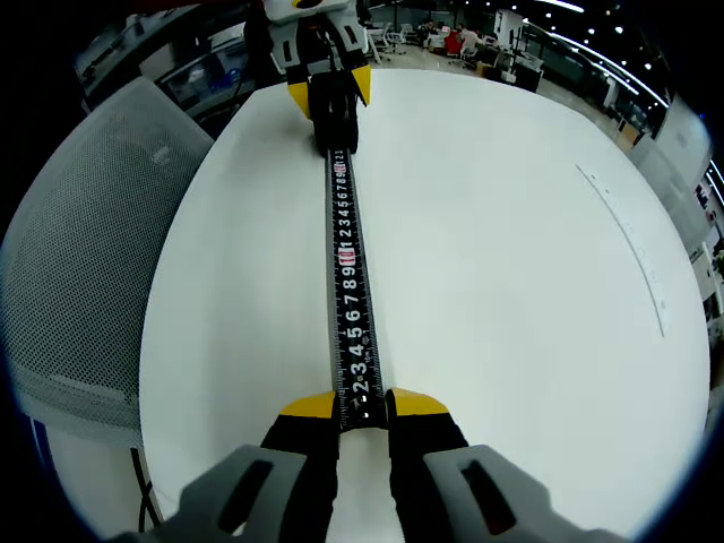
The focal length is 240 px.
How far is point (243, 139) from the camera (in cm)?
27.4
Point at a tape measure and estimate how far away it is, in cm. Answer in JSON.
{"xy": [360, 390], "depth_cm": 11.1}
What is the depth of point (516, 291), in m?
0.151
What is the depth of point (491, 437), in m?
0.108
